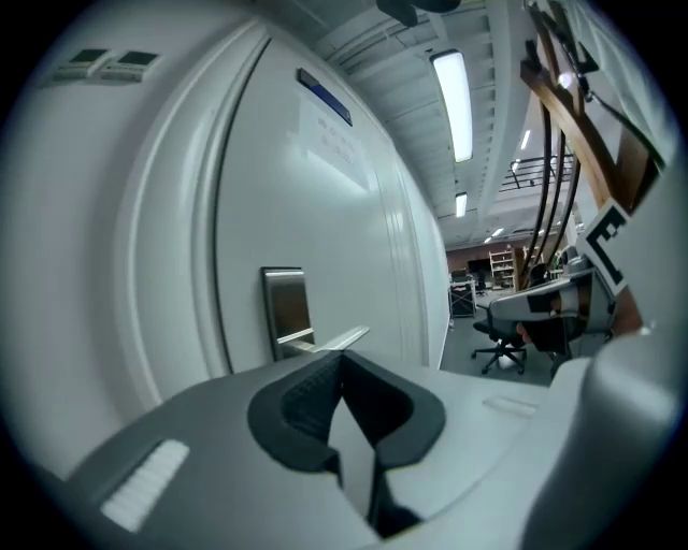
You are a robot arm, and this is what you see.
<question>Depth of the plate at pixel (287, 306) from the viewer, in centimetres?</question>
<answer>22.1 centimetres.</answer>
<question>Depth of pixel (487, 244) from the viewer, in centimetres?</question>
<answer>339.4 centimetres.</answer>
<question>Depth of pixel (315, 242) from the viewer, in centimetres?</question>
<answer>29.1 centimetres.</answer>
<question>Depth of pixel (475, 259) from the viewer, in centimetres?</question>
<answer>357.2 centimetres.</answer>
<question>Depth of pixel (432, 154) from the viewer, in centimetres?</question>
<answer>151.6 centimetres.</answer>
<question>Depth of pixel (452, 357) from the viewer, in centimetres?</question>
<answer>157.8 centimetres.</answer>
